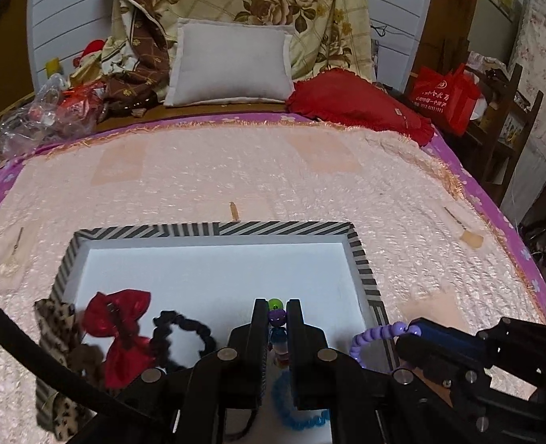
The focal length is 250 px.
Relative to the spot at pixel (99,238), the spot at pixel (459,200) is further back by 17cm.
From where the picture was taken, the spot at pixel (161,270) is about 24cm away.
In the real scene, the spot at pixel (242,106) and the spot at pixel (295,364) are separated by 72cm, point to point.
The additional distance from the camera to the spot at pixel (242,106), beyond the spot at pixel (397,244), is 37cm.
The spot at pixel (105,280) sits 22cm from the camera.
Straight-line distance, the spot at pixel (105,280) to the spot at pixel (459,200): 61cm.
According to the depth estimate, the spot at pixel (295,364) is 7cm from the camera.
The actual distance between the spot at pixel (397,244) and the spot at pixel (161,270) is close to 29cm.
